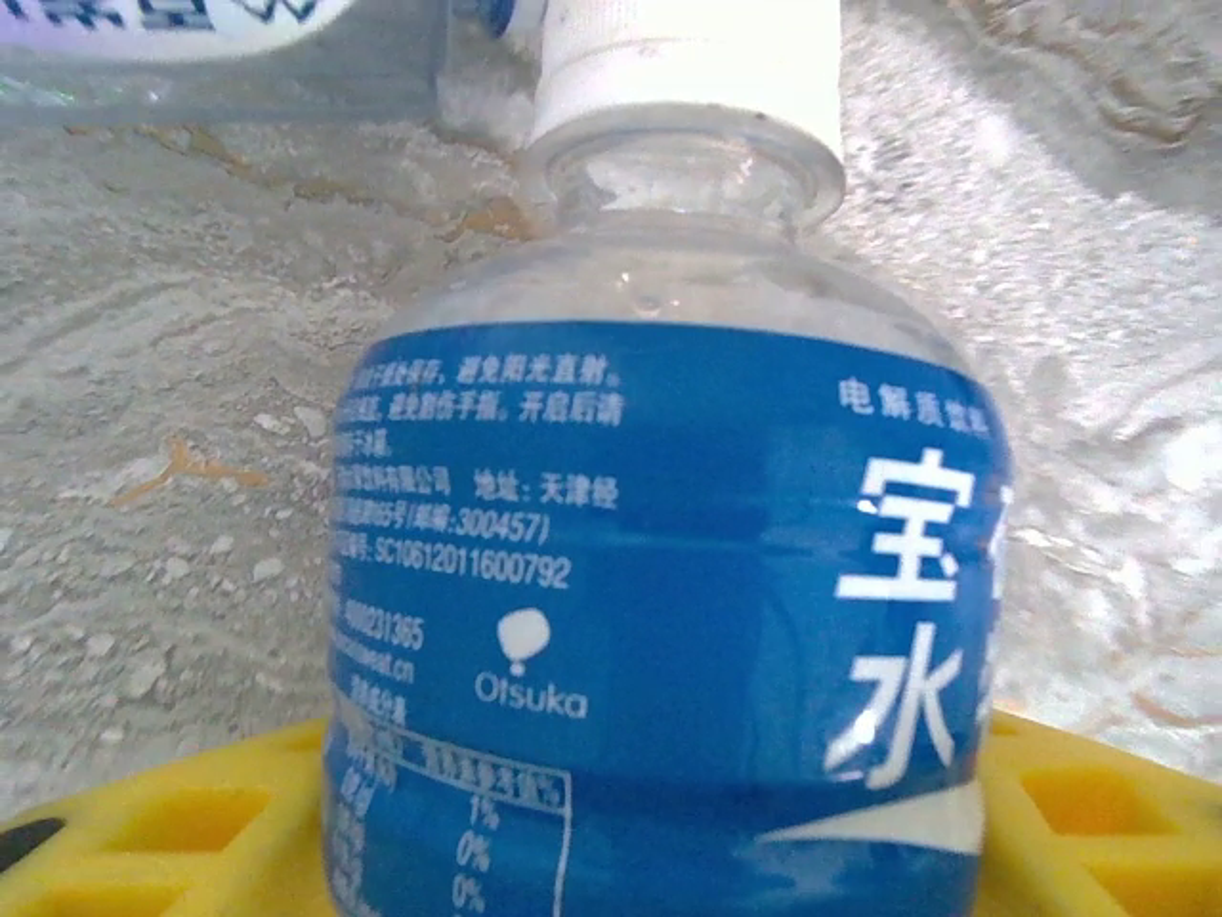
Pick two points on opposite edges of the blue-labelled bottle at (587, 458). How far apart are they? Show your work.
True span ≈ 6.4 cm
Endpoints: (335, 458), (1009, 458)
Span in the image = 1009 − 335 = 674 px
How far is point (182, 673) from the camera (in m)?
0.111
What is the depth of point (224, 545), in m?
0.113
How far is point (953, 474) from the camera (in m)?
0.063
